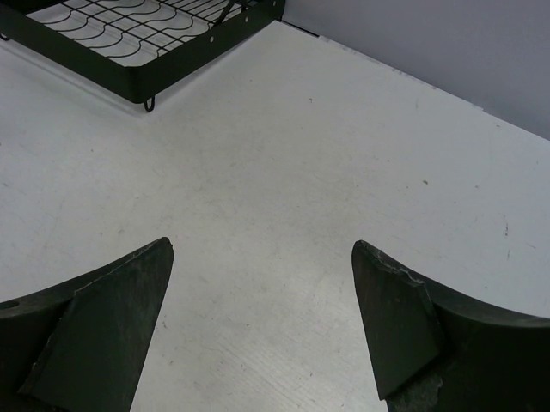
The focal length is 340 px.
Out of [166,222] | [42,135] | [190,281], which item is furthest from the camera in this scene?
[42,135]

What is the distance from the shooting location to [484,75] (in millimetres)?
548

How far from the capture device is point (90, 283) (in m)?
0.092

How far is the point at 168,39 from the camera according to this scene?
537 mm

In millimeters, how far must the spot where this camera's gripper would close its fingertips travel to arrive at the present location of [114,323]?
68

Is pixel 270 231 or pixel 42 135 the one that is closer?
pixel 270 231

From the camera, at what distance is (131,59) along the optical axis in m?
0.493

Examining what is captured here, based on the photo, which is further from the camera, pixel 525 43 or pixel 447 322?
pixel 525 43

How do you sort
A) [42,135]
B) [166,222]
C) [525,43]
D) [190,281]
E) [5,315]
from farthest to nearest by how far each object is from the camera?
[525,43] → [42,135] → [166,222] → [190,281] → [5,315]

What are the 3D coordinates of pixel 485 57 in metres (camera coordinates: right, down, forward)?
(0.335, -0.245, 0.530)

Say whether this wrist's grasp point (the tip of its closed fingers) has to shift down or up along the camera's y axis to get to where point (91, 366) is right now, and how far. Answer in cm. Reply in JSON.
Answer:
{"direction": "down", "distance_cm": 2.3}

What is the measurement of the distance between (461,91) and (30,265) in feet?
2.205

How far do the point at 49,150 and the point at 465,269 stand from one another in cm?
50.3

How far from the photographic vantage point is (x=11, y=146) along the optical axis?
0.394 metres

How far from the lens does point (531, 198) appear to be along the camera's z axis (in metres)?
0.450

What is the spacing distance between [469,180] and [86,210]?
18.86 inches

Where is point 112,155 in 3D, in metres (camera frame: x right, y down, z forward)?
(-0.197, -0.067, 0.405)

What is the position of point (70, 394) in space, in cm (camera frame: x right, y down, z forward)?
(-4.8, 4.3, 7.8)

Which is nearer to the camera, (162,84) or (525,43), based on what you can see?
(162,84)

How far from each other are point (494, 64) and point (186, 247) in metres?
0.547

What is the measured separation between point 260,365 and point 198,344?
5.8 cm

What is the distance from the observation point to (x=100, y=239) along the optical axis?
13.45 inches

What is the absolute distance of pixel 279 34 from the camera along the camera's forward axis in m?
0.609

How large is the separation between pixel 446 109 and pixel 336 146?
0.224 meters

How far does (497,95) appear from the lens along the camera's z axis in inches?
21.90

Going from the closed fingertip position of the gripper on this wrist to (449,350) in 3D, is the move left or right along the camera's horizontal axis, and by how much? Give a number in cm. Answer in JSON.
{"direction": "right", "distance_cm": 4.2}

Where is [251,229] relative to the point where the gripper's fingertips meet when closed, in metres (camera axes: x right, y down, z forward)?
(-0.020, 0.004, 0.221)
